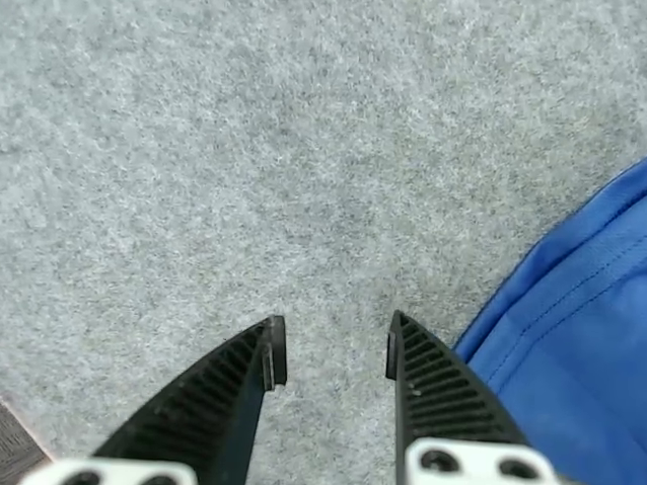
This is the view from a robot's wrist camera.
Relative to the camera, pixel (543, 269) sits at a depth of 193 mm.
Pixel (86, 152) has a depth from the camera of 182 mm.
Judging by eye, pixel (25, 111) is 179 mm from the camera.
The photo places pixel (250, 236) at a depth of 190 mm.
